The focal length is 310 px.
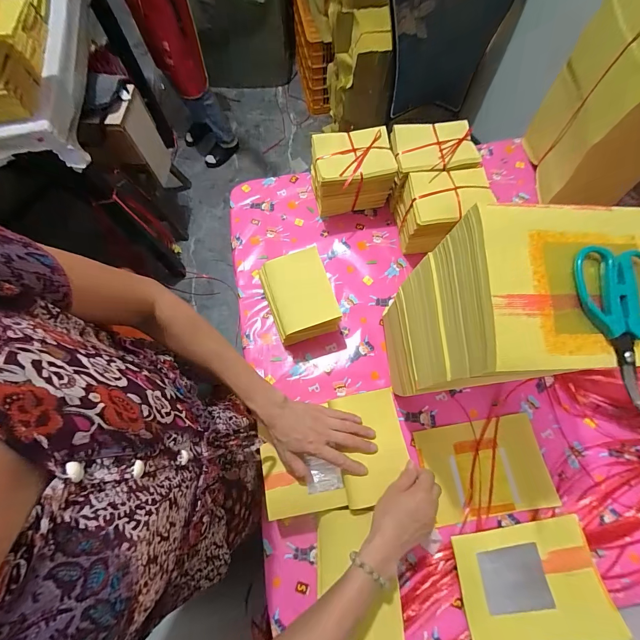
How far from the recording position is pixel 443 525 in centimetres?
53.9

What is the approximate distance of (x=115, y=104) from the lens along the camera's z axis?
1045 mm

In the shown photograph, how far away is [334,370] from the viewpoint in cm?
63.7

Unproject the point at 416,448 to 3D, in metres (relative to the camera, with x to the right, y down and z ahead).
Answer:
(0.184, 0.245, 0.582)

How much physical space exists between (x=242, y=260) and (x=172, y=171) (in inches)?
49.12

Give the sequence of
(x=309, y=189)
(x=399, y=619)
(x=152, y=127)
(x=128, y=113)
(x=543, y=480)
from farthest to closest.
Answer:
(x=152, y=127)
(x=128, y=113)
(x=309, y=189)
(x=543, y=480)
(x=399, y=619)

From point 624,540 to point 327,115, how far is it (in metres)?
1.979

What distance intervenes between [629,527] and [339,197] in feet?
2.693

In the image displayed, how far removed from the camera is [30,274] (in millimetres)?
237

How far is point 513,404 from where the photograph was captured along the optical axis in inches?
23.79

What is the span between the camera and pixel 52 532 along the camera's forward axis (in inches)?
6.80

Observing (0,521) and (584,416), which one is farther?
(584,416)

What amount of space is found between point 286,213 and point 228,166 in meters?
1.249

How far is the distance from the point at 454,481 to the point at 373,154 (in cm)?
66.5

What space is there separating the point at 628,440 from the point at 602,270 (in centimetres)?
50.9

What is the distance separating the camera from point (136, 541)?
0.208 meters

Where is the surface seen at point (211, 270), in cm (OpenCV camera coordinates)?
(-55.4, -25.1, 156.1)

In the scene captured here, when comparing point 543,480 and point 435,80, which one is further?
point 435,80

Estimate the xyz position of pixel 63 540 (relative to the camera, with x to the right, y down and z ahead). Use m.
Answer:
(-0.148, 0.127, 0.177)

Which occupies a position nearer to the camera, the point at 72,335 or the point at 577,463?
the point at 72,335

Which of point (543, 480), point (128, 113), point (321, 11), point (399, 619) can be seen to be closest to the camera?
point (399, 619)

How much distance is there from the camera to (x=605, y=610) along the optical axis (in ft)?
1.572

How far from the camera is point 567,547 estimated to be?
0.515 metres
